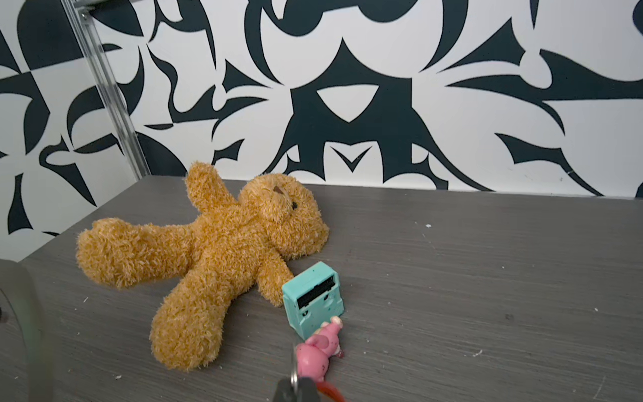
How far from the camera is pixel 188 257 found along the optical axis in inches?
15.90

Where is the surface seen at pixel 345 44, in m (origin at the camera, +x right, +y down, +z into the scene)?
(0.039, -0.257, 0.597)

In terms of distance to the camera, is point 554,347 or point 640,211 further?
point 640,211

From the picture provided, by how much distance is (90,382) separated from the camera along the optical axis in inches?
14.45

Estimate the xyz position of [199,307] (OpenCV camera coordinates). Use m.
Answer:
(-0.123, 0.100, 0.327)

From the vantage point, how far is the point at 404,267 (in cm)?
46.0

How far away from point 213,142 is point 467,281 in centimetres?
61.9

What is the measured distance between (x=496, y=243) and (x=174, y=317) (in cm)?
42.1

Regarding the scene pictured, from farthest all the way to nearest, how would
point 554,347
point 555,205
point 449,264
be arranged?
point 555,205 > point 449,264 > point 554,347

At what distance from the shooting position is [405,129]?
0.629 metres

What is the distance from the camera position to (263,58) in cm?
66.0

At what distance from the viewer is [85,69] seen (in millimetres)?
767

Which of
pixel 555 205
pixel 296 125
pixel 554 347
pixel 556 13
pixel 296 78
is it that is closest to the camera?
pixel 554 347

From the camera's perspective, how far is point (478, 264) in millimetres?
449

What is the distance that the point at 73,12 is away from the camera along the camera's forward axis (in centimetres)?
72.2

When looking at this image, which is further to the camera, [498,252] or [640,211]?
[640,211]

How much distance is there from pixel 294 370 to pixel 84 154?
2.463ft

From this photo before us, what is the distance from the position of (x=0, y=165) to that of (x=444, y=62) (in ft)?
2.780

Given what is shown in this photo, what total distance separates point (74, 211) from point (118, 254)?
0.561 m

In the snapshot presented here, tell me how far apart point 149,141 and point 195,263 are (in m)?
0.586

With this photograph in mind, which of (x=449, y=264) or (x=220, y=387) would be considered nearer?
(x=220, y=387)

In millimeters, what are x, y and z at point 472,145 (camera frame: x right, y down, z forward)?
(258, -89, 603)

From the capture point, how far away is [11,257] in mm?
643
